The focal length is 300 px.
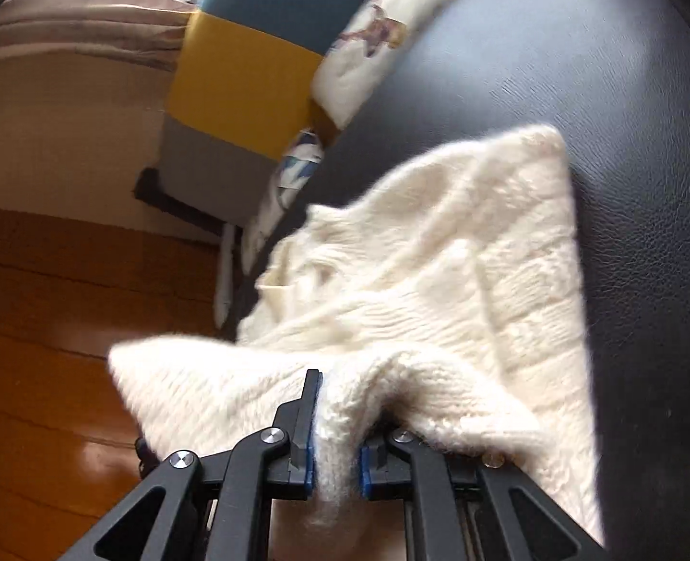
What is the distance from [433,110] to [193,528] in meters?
0.247

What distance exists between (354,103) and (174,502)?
2.005 ft

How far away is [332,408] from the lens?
0.264 feet

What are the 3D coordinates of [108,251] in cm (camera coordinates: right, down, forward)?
(-129.0, -18.1, 123.1)

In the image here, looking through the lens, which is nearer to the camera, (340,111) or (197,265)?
(340,111)

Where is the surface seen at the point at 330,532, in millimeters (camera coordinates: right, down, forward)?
(-5, 90, 77)

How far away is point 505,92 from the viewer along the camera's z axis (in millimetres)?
126

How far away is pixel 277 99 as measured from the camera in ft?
2.279

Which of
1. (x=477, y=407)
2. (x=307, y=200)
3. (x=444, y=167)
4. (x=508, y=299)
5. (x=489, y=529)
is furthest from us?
(x=307, y=200)

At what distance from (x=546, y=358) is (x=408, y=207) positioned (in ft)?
0.355

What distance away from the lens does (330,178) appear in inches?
11.69

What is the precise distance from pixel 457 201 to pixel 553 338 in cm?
7.8

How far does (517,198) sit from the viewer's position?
11.3 cm

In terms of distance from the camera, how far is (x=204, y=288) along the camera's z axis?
1.467 metres

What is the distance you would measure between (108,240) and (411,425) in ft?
5.920

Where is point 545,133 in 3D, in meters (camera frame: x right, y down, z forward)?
(0.091, -0.068, 0.098)

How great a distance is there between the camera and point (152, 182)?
1028mm

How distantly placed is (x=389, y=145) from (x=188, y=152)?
0.904 meters

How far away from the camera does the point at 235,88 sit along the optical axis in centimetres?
65.6

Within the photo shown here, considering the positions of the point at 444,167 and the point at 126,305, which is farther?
the point at 126,305

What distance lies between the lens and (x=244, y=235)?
37.70 inches

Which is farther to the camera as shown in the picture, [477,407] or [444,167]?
[444,167]

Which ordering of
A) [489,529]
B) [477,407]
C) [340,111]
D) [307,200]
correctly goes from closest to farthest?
[489,529]
[477,407]
[307,200]
[340,111]
